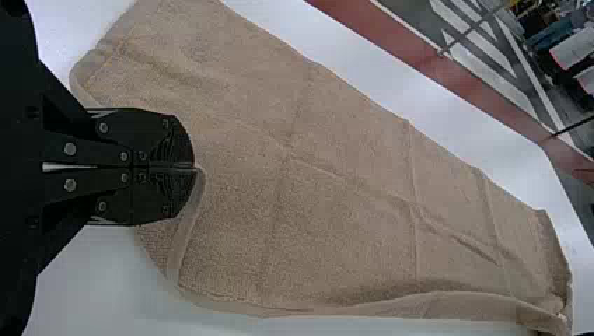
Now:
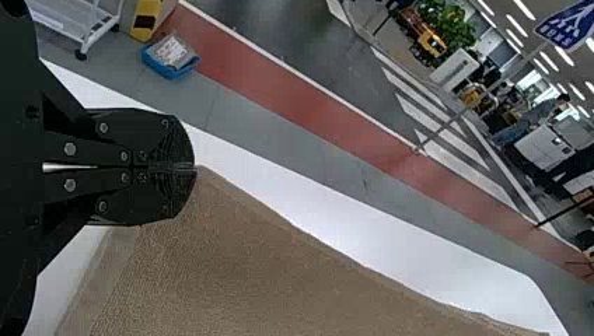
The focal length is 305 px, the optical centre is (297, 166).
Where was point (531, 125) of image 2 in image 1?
[574, 28]
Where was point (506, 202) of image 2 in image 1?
[527, 110]
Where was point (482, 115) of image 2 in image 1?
[520, 16]
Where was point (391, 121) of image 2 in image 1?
[418, 20]
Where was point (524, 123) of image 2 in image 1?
[565, 24]
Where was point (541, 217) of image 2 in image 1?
[560, 127]
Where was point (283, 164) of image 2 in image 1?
hidden
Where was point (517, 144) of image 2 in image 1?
[553, 50]
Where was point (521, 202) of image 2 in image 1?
[543, 111]
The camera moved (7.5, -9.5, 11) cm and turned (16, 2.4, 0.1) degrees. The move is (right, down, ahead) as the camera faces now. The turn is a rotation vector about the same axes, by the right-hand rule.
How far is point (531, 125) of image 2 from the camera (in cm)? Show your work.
Match in image 1: (574, 28)
Lens distortion: small
With the camera's turn undone = (574, 28) rotated by (-16, -2.4, -0.1) degrees = (531, 124)
Disparity in y = 124 - 125 = -1 px, too small to triangulate
Estimated depth ≈ 677.2 cm
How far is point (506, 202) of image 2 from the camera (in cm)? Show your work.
Match in image 1: (527, 110)
Lens distortion: small
With the camera's turn undone = (527, 110) rotated by (-16, -2.4, -0.1) degrees = (505, 196)
Disparity in y = 196 - 202 = -6 px, too small to triangulate
Estimated depth ≈ 452.9 cm
